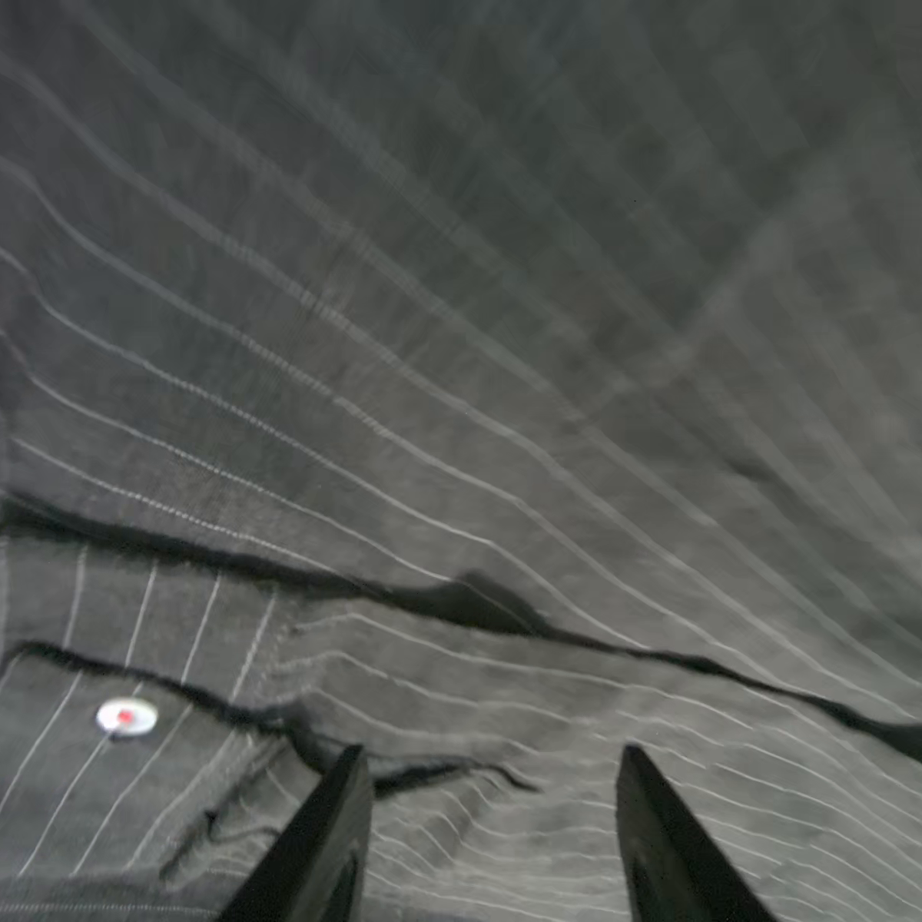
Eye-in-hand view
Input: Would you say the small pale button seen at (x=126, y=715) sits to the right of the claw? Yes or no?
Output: no
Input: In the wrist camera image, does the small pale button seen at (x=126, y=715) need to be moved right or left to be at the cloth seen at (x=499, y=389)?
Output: right
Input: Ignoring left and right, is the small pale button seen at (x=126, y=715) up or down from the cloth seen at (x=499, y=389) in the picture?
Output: down
